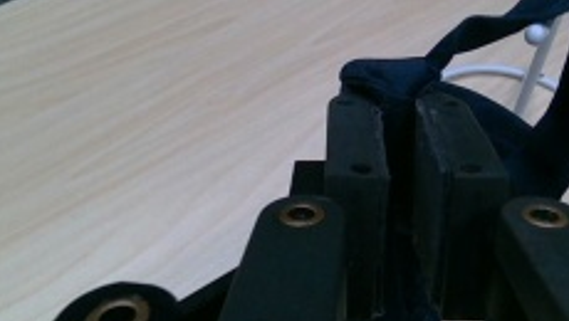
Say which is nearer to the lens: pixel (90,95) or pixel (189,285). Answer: Pixel (189,285).
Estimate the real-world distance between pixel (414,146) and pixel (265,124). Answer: Approximately 0.244 m.
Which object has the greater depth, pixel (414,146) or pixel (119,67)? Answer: Pixel (119,67).
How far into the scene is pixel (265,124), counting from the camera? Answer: Approximately 0.350 m.
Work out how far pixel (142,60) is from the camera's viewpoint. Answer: Approximately 0.390 m.
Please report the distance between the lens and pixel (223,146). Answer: Approximately 0.345 m.
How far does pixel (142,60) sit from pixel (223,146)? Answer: Approximately 0.098 m.
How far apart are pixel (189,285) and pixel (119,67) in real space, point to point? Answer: Approximately 0.169 m.
